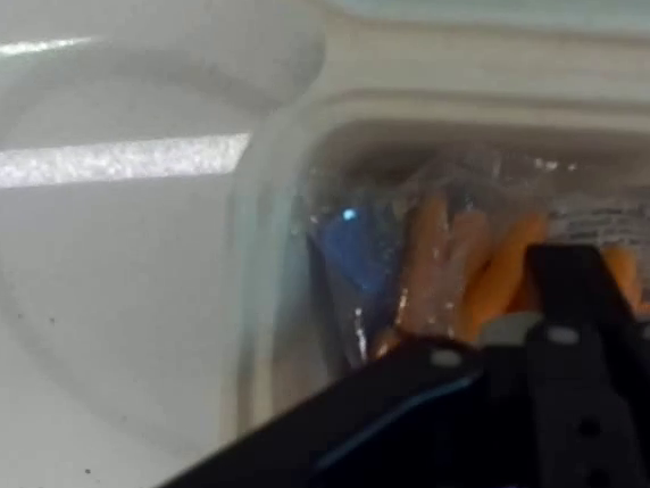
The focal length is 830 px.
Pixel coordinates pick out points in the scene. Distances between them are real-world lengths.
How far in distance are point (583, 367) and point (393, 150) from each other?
0.233 feet

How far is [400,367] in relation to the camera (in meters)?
0.118

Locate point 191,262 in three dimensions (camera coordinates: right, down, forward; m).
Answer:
(-0.033, 0.004, 0.214)

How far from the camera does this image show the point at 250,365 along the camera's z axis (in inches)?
6.98

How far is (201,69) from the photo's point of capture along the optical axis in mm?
198

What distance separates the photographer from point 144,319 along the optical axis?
0.220m

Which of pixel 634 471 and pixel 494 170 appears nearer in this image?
pixel 634 471

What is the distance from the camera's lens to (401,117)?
0.157 meters

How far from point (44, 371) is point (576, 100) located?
0.507ft

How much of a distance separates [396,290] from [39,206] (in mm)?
93

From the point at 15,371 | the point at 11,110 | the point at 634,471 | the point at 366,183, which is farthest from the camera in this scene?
the point at 15,371

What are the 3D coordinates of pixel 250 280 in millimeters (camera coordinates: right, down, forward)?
(-15, 7, 172)

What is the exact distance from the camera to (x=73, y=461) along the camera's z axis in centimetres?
23.5

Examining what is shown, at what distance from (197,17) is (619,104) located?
0.098 metres

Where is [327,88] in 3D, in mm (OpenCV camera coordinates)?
(1, -29, 156)

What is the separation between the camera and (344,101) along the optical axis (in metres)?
0.157

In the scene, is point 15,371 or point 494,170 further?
point 15,371

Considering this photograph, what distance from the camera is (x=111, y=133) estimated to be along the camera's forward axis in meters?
0.206

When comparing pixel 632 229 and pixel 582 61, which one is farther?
pixel 632 229

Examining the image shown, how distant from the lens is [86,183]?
0.690 feet

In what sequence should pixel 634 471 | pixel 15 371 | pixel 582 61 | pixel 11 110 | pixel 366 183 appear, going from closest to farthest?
pixel 634 471 < pixel 582 61 < pixel 366 183 < pixel 11 110 < pixel 15 371

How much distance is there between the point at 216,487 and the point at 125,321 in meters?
0.130

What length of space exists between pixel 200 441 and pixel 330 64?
0.120m
